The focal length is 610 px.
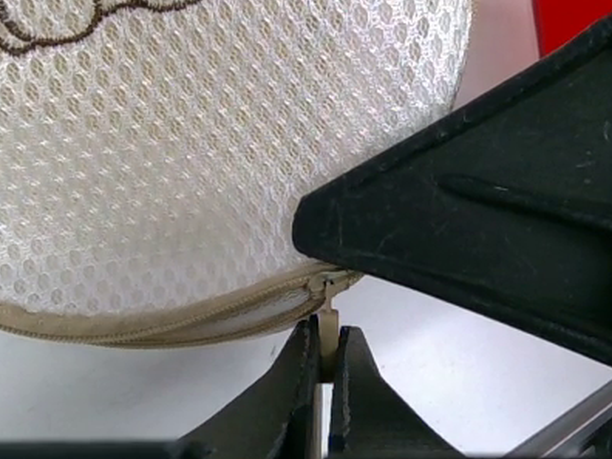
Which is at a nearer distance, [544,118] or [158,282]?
[544,118]

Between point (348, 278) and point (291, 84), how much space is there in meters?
0.045

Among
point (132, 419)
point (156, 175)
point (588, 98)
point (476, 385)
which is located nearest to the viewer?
point (588, 98)

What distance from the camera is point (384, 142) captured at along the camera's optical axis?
0.141m

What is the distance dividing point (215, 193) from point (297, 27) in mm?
40

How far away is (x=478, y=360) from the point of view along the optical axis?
32.2 cm

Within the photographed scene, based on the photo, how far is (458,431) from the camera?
313 mm

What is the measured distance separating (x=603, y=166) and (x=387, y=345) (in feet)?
0.616

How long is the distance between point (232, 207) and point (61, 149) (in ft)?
0.124

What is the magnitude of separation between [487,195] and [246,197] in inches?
2.07

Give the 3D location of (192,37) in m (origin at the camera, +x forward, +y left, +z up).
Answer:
(0.131, 0.023, 0.040)

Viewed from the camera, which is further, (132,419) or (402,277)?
(132,419)

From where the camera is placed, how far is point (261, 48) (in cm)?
13.3

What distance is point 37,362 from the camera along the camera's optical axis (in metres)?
0.206

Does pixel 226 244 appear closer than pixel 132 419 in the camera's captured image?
Yes

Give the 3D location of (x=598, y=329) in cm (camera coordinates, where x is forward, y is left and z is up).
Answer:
(10.9, -5.6, -1.9)

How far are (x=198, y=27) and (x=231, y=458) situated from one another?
91 mm

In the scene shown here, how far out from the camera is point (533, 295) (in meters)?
0.119

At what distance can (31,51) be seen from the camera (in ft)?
0.422

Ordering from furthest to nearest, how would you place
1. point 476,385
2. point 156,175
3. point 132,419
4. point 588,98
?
1. point 476,385
2. point 132,419
3. point 156,175
4. point 588,98

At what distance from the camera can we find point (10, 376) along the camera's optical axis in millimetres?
202

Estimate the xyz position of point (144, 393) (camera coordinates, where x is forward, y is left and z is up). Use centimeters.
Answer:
(22.5, 5.9, -6.0)

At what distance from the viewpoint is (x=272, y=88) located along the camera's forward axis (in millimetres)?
135
